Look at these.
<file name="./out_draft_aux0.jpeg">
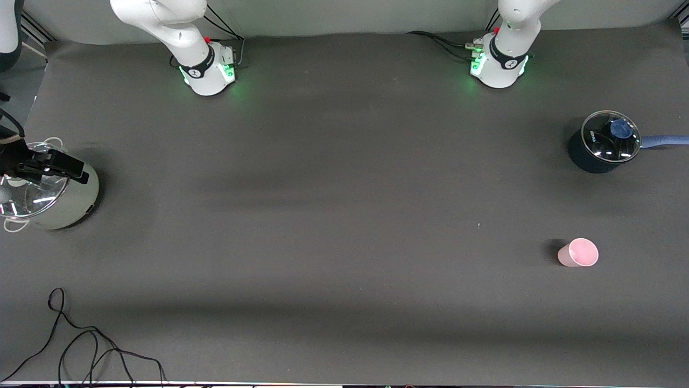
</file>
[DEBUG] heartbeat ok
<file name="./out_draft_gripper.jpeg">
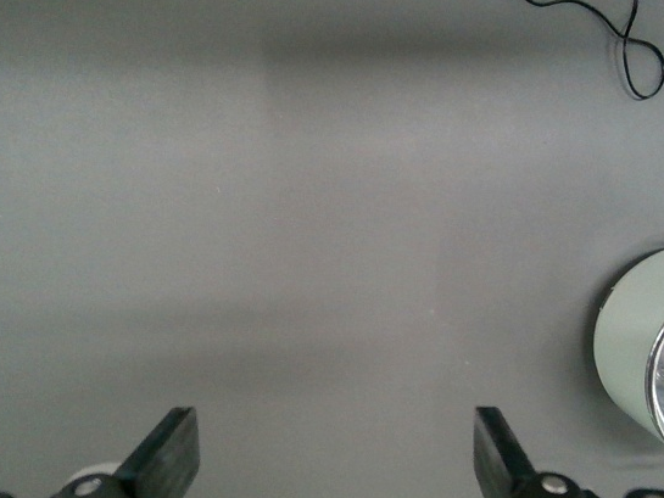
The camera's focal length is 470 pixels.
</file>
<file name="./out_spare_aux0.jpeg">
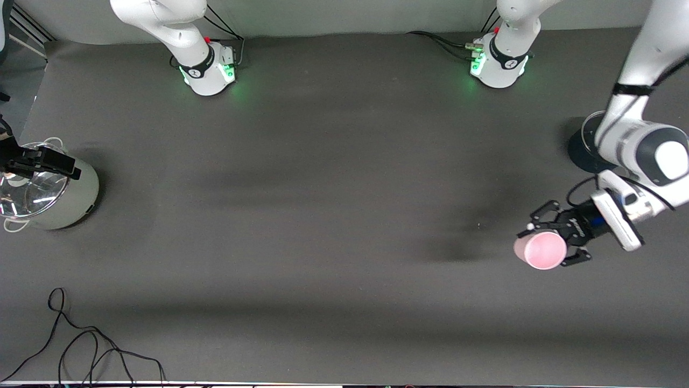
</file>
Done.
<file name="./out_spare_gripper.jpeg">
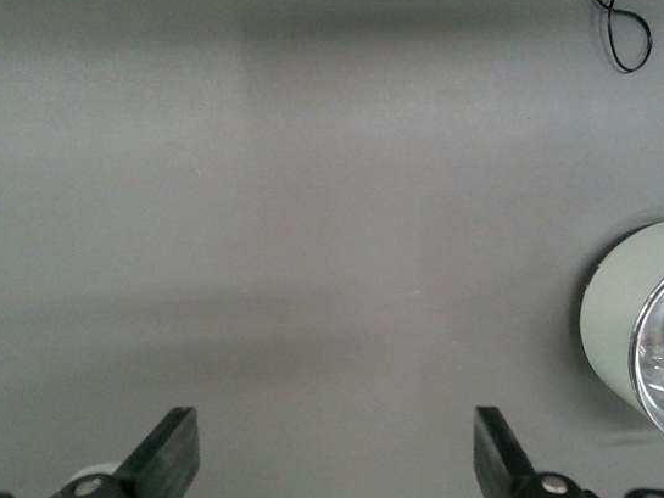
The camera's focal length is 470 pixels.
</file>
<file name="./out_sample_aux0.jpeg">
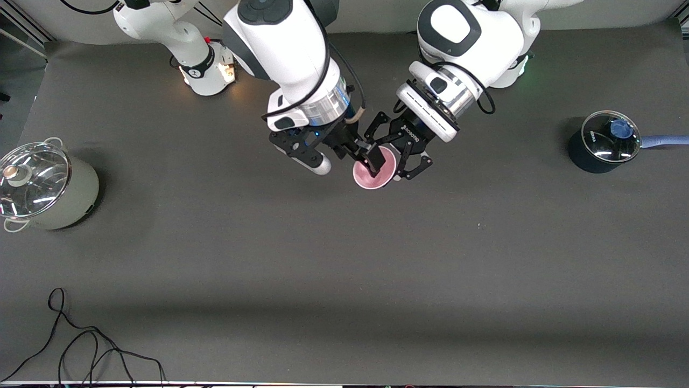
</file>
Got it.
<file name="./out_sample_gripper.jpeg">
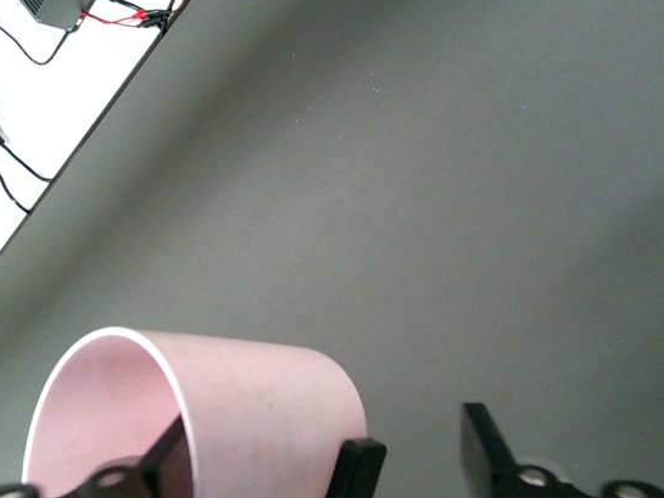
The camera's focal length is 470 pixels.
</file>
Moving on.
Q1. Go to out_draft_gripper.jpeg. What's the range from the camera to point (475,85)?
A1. about 562 mm

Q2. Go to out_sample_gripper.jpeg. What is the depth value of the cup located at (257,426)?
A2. about 120 mm

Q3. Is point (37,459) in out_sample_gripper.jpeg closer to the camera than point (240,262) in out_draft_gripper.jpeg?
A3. yes

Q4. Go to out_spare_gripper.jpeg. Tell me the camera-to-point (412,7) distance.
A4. about 544 mm

